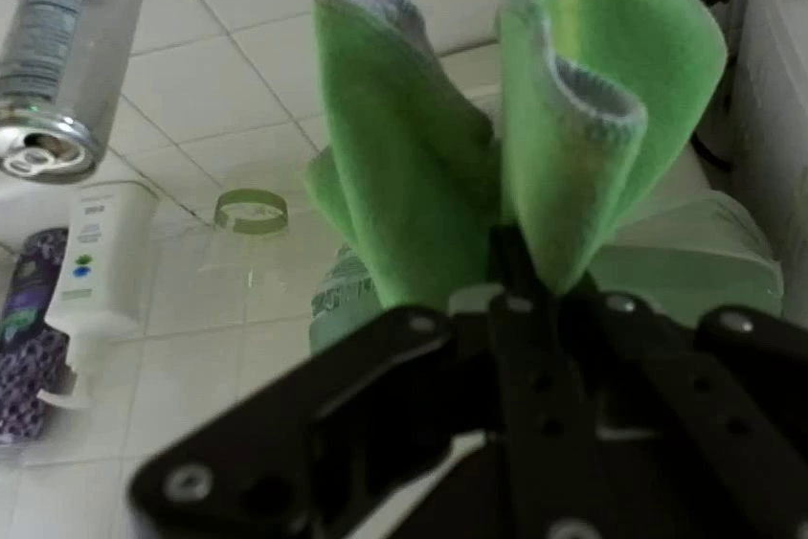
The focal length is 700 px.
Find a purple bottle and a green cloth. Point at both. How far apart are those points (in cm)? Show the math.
Purple bottle: at (24, 328), depth ≈ 67.7 cm
Green cloth: at (417, 166), depth ≈ 17.0 cm
Gap in the image plane ≈ 39.4 cm
Depth gap = 67.7 − 17.0 = 50.7 cm
Total distance = √(gap in the image plane² + depth gap²) = √(39.4² + 50.7²) = 64.2 cm
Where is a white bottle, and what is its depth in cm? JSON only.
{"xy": [101, 260], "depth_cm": 61.2}
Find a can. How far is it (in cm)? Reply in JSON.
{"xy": [62, 33], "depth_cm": 33.2}
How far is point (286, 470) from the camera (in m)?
0.088
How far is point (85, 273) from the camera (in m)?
0.607
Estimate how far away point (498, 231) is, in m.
0.164
